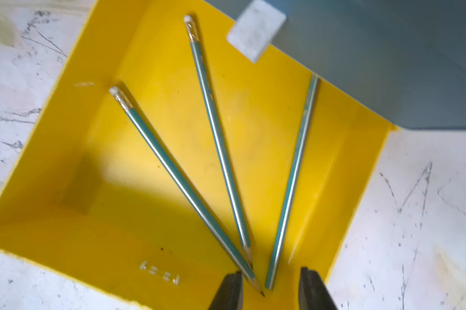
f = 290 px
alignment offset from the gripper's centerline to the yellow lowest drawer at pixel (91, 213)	5.2 inches to the left, 2.4 inches down
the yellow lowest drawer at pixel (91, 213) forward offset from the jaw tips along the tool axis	3.8 inches
